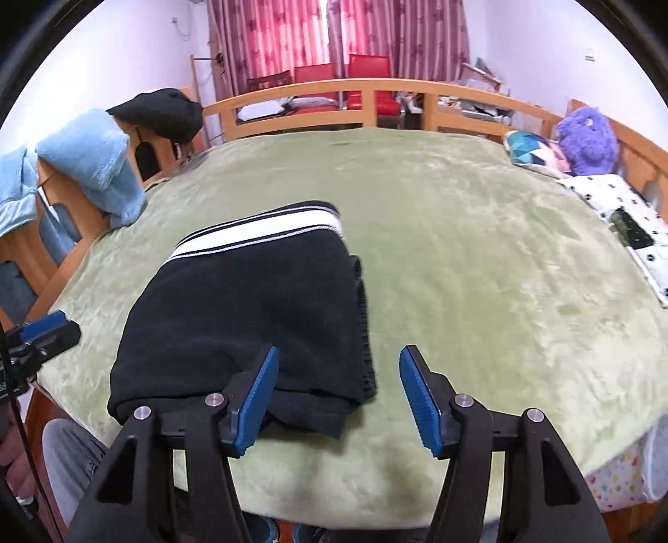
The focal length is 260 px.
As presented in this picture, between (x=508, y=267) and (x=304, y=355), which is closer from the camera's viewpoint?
(x=304, y=355)

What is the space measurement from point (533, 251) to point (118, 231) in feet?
3.56

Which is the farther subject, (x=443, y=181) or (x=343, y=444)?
(x=443, y=181)

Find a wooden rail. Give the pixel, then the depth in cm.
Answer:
(374,86), 82.7 cm

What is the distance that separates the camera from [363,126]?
3.180 ft

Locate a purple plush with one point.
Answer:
(589, 138)

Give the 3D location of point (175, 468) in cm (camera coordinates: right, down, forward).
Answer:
(-17.7, 19.9, 18.5)

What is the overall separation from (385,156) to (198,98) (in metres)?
2.19

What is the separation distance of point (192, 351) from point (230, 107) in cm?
116.4

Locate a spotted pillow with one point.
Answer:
(626, 217)

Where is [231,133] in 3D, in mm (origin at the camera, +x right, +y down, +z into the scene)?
(-507, -726, 1002)

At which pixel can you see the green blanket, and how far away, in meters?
(479, 272), 0.358 meters

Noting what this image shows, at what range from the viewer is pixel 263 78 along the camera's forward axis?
1.70 m

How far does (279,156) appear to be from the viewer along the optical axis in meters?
0.82

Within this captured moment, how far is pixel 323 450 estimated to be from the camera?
0.21 m

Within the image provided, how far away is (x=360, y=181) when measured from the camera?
0.60m

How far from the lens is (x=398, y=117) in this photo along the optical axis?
1.51 m

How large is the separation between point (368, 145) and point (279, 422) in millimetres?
891

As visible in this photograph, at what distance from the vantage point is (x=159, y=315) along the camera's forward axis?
26.2cm

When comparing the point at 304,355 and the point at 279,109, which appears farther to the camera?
the point at 279,109

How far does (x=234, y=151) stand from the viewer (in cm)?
93.1
